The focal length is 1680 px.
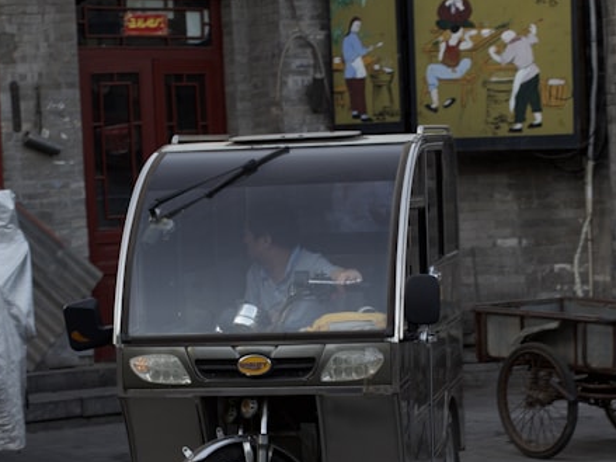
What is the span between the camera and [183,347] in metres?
7.89

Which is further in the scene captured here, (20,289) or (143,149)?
(143,149)

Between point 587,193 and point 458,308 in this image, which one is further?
point 587,193

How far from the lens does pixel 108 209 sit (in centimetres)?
1471

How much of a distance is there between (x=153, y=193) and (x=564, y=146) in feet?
23.5

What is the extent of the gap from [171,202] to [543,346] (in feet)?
13.3

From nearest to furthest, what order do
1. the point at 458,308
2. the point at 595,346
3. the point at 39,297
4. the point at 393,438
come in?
the point at 393,438 < the point at 458,308 < the point at 595,346 < the point at 39,297

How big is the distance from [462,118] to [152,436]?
742 centimetres

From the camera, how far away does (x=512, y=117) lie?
14871 millimetres

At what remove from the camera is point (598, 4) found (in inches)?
590

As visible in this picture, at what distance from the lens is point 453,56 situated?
14.8 metres

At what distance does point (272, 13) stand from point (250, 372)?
7685mm

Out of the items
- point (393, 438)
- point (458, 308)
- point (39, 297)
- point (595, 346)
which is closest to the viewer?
point (393, 438)

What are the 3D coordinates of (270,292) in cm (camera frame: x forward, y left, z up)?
(807, 18, -30)

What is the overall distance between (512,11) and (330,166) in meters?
6.89

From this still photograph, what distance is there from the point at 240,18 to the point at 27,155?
2.45 metres

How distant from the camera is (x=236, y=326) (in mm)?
7948

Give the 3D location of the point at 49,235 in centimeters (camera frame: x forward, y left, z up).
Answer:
(1392, 214, -4)

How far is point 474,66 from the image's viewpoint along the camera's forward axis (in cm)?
1483

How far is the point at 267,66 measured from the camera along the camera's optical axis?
15.1 metres

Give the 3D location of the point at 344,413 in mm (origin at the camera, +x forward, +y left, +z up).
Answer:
(7729, -168, -840)

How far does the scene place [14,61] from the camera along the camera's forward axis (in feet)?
45.9

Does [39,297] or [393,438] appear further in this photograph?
[39,297]
